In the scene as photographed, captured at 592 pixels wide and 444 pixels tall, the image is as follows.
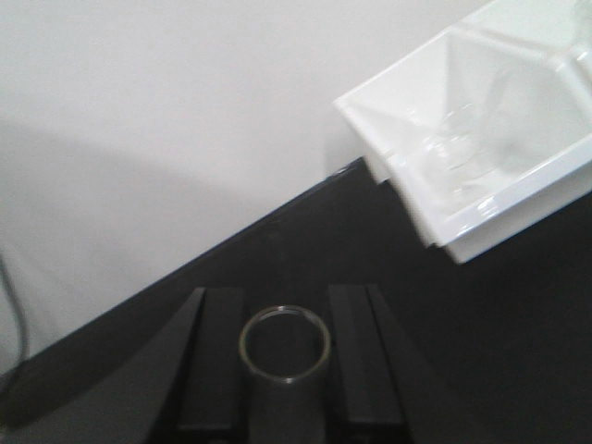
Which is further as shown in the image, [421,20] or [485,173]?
[421,20]

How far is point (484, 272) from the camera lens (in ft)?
1.343

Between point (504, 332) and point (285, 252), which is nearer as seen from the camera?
point (504, 332)

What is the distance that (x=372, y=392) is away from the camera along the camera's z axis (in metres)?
0.082

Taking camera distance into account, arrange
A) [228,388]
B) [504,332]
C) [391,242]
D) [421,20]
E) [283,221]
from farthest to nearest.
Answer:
1. [283,221]
2. [421,20]
3. [391,242]
4. [504,332]
5. [228,388]

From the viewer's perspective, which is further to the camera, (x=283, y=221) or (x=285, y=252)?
(x=283, y=221)

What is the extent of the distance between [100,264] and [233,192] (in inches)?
8.61

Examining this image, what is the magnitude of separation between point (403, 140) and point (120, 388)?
53.0 centimetres

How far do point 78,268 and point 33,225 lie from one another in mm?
86

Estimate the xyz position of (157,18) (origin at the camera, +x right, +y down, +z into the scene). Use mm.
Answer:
(-150, -213, 523)

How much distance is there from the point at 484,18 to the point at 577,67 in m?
0.242

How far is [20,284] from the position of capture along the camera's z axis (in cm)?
64.8

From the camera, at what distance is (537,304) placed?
36.2 cm

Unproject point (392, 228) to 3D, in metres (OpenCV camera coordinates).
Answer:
(0.117, 0.028, 0.517)

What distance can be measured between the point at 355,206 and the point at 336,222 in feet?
0.108

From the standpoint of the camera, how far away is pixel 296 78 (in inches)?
22.81

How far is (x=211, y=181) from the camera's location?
0.626 meters

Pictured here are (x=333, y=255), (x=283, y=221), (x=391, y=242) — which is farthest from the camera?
(x=283, y=221)

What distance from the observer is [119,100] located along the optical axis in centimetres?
55.8

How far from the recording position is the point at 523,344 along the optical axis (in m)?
0.344

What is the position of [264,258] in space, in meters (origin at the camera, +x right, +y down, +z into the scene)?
(-0.033, 0.073, 0.609)

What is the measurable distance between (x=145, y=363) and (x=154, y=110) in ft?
1.731

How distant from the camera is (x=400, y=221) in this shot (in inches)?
20.46
